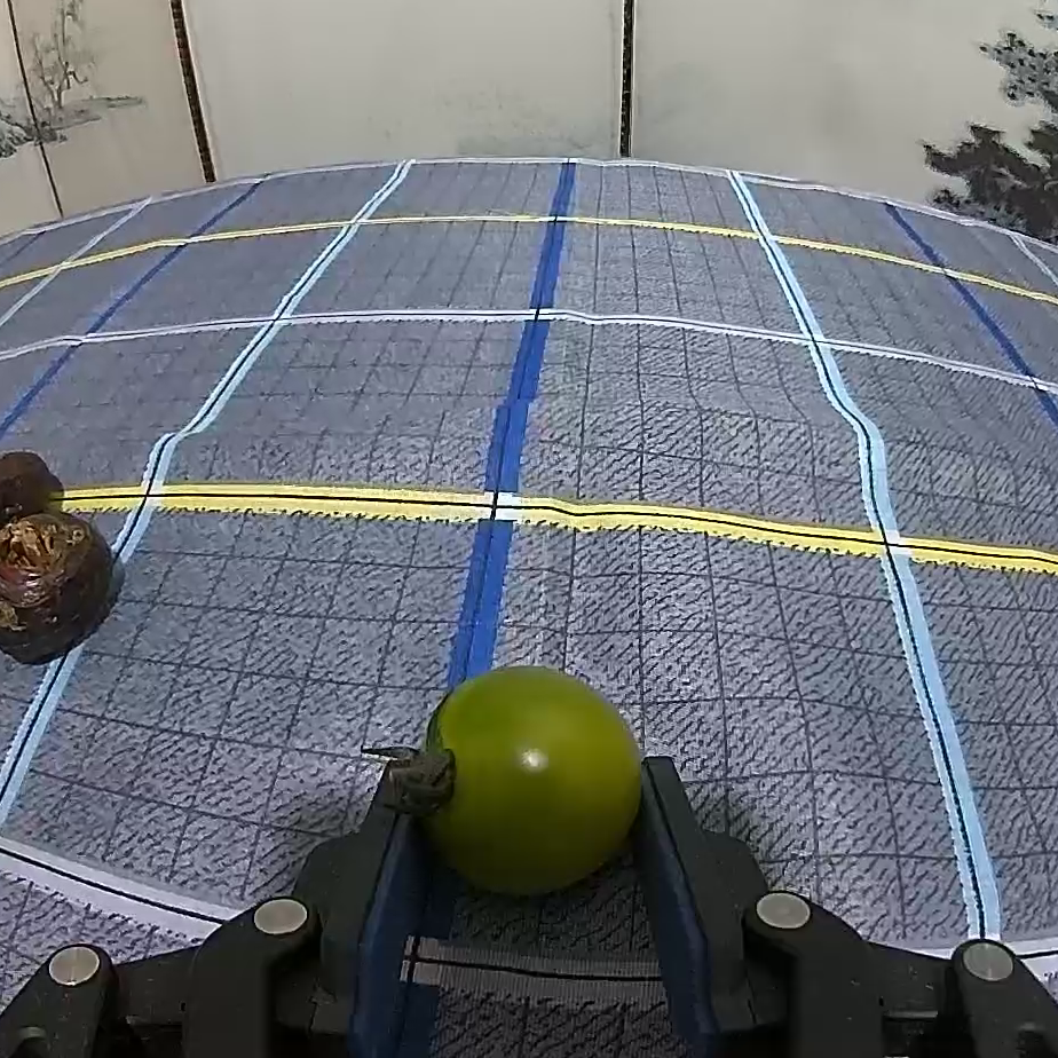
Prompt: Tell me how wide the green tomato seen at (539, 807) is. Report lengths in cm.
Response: Somewhere near 2.8 centimeters.

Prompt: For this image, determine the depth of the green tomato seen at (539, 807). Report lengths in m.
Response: 0.097 meters, roughly.

